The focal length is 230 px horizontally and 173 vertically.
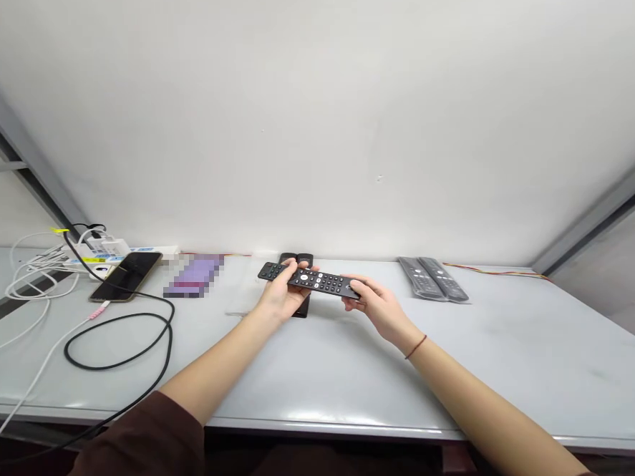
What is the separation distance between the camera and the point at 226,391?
259mm

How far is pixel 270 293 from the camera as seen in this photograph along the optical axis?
1.098 ft

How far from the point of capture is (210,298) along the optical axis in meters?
0.441

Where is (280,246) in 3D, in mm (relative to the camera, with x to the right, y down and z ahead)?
(-101, 30, 588)

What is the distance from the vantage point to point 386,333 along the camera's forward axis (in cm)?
33.3

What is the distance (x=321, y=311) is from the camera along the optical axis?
0.426 m

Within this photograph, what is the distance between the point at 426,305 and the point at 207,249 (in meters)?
0.536

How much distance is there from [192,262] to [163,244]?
118 millimetres

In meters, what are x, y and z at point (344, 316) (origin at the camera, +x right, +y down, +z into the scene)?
(0.046, 0.191, 0.426)

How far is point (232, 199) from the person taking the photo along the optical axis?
1.760 feet

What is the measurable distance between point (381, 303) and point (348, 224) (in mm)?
309

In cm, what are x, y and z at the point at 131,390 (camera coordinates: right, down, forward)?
(-23.4, 25.4, 26.2)

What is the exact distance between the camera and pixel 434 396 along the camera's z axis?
0.295 m

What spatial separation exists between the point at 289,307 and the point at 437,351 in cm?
20.0

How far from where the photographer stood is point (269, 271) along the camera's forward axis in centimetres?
37.5

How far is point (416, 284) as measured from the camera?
19.48 inches

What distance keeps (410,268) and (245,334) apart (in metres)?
0.411

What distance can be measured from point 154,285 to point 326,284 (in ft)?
1.182
